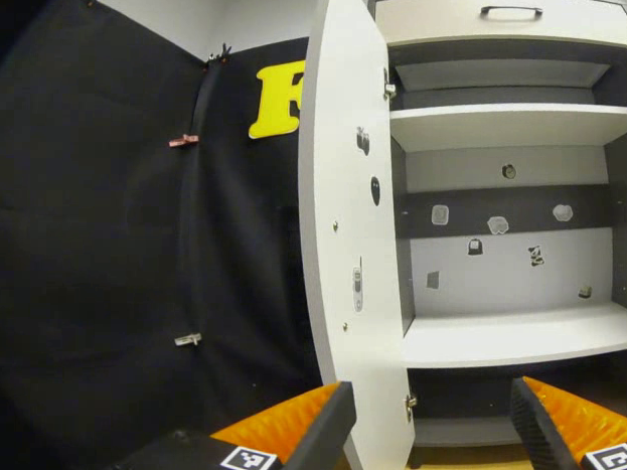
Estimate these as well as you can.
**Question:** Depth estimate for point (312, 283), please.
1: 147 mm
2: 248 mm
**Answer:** 2

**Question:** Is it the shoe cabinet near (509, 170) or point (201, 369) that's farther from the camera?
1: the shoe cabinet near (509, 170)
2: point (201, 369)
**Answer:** 2

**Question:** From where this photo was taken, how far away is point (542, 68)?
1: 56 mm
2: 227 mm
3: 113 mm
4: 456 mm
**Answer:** 4

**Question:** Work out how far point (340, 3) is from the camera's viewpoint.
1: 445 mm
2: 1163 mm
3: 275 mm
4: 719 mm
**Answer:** 3

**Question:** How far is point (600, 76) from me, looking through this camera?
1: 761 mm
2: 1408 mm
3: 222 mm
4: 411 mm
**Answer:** 4

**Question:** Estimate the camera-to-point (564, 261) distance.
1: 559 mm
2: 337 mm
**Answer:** 1

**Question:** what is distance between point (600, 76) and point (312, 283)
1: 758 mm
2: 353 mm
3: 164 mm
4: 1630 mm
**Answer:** 1

